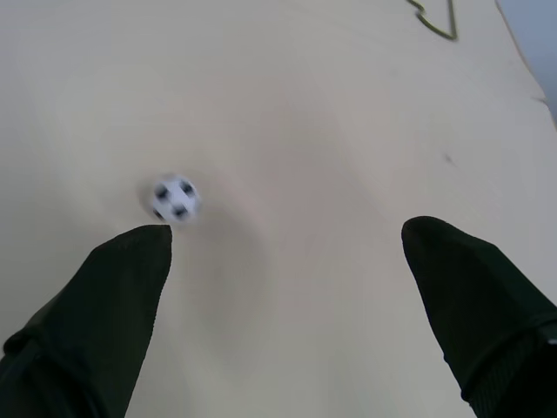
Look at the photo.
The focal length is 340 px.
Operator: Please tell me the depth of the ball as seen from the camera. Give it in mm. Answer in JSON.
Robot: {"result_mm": 155}
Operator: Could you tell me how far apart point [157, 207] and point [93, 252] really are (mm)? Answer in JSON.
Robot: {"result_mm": 73}
